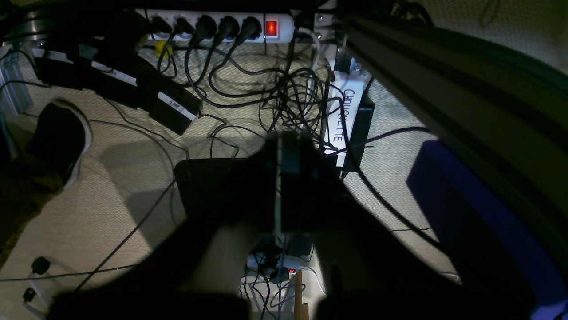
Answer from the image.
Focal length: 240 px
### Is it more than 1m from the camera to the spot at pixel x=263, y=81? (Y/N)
N

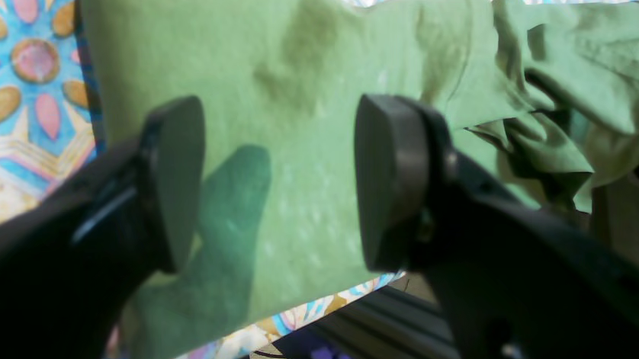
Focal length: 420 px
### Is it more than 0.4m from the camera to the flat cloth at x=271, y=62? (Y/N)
N

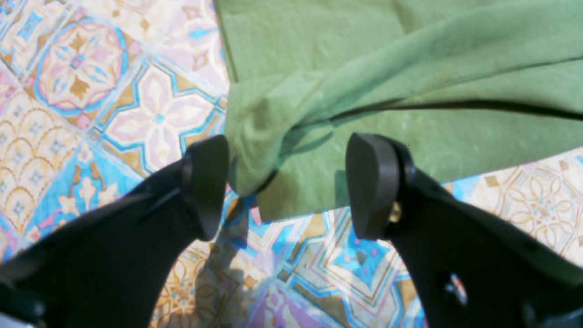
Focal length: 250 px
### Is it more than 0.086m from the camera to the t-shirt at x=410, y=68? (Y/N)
Y

